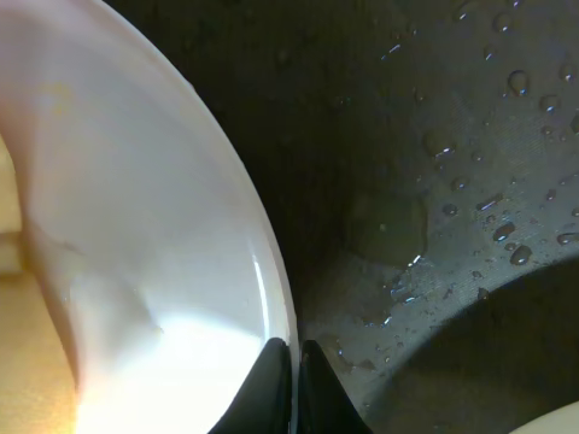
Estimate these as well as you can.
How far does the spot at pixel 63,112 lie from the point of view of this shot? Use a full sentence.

From the lens, the spot at pixel 63,112 is about 10.6 cm away.

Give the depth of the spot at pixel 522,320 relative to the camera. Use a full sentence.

The spot at pixel 522,320 sits 9.1 cm from the camera.

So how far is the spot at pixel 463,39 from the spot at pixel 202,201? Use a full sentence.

The spot at pixel 463,39 and the spot at pixel 202,201 sit about 7.1 cm from each other.

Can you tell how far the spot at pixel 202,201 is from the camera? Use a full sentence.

The spot at pixel 202,201 has a depth from the camera of 10.1 cm.

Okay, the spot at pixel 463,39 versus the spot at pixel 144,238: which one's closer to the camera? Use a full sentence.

In this photo, of the spot at pixel 463,39 and the spot at pixel 144,238, the one closer to the camera is the spot at pixel 463,39.

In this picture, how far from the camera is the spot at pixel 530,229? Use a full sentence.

The image puts the spot at pixel 530,229 at a depth of 8.6 cm.

